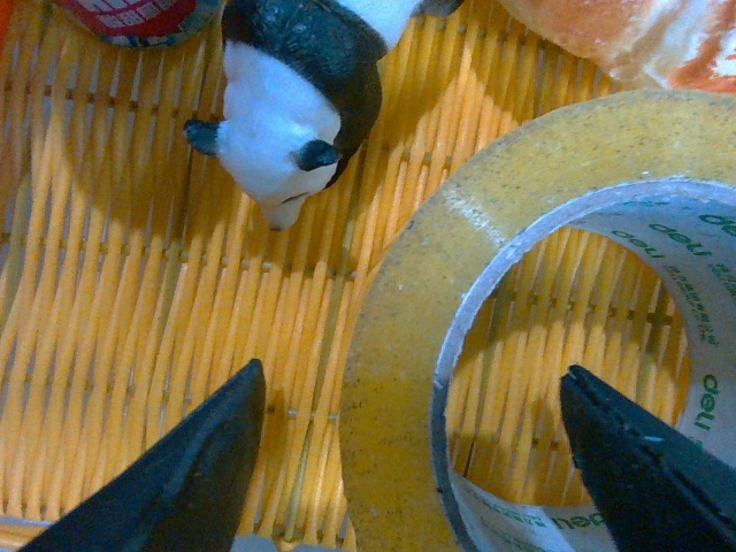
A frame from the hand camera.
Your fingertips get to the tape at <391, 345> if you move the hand 0.5 centimetres left, 2.4 centimetres up and 1.9 centimetres back.
